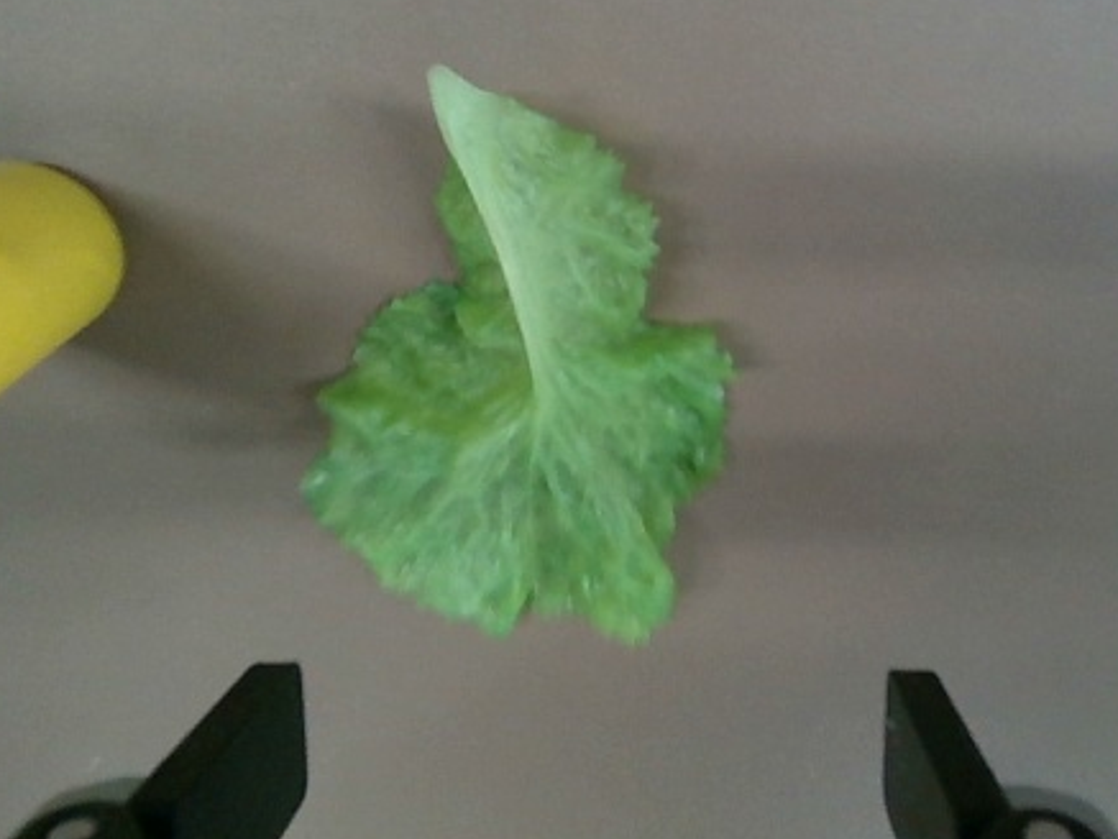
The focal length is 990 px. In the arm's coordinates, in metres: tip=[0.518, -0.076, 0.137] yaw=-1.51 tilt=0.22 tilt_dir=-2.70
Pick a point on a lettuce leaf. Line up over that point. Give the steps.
Lettuce leaf: pixel (528, 428)
Where the gripper would land: (589, 423)
Offset right in the picture ≈ -0.017 m
Offset up in the picture ≈ 0.000 m
Picture right, in the arm's axes = (cos(yaw), sin(yaw)) = (cos(-1.51), sin(-1.51)) = (0.061, -0.998)
Picture up, in the arm's axes = (-sin(yaw), cos(yaw)) = (0.998, 0.061)
Move = offset right × picture right + offset up × picture up = -0.017 × (0.061, -0.998) + 0.000 × (0.998, 0.061) = (-0.001, 0.017) m
Target = tip + move = (0.518, -0.076) + (-0.001, 0.017) = (0.517, -0.059) m
Length of the move = √((-0.001)² + 0.017²) = 0.017 m
Lined up to begin with (within 0.02 m)? 0.017 < 0.02, so yes
